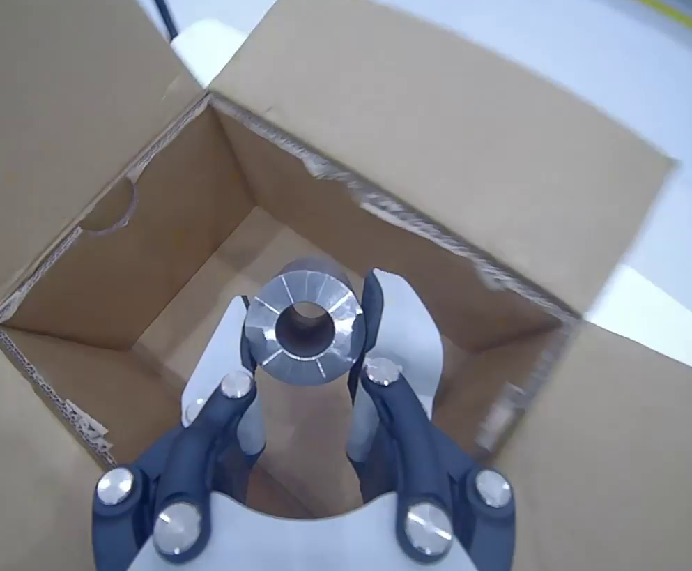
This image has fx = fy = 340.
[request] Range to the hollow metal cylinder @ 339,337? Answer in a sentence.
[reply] The camera is separated from the hollow metal cylinder @ 339,337 by 0.102m.
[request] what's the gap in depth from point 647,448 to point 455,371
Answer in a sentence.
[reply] Behind point 647,448, at a greater camera distance, sits point 455,371, by 0.176m.
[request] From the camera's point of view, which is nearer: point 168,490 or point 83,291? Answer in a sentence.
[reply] Of point 168,490 and point 83,291, the lower depth value goes to point 168,490.
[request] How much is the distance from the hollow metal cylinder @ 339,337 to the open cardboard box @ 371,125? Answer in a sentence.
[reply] As the crow flies, the hollow metal cylinder @ 339,337 to the open cardboard box @ 371,125 is 0.178m.
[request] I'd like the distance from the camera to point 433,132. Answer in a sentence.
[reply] From the viewpoint of this photo, point 433,132 is 0.224m away.
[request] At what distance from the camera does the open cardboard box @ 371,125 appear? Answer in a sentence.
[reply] From the viewpoint of this photo, the open cardboard box @ 371,125 is 0.228m away.
